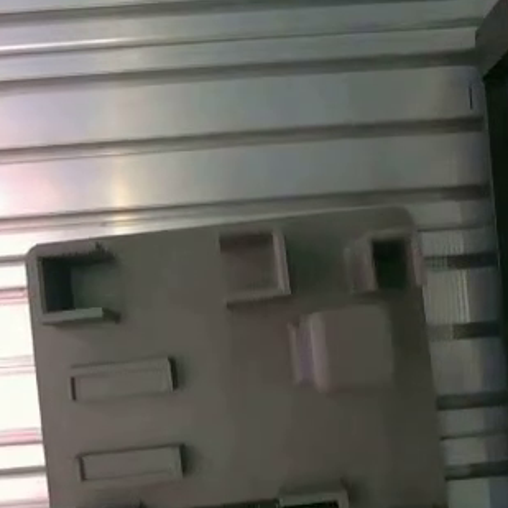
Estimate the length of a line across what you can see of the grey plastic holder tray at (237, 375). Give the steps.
Physical size ≈ 21.5 cm
Edges: (42, 435), (433, 392)
Size in pixels = √((433 − 42)² + (435 − 392)²) = 393 px
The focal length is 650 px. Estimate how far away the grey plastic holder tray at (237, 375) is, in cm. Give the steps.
Depth = focal length × physical size / size in pixels = 650 × 21.5 / 393 = 35.6 cm
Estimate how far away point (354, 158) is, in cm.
37.0
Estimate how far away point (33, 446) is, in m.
0.362
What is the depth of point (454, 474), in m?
0.365
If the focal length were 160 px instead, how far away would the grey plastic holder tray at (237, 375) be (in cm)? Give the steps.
Depth = focal length × physical size / size in pixels = 160 × 21.5 / 393 = 8.8 cm
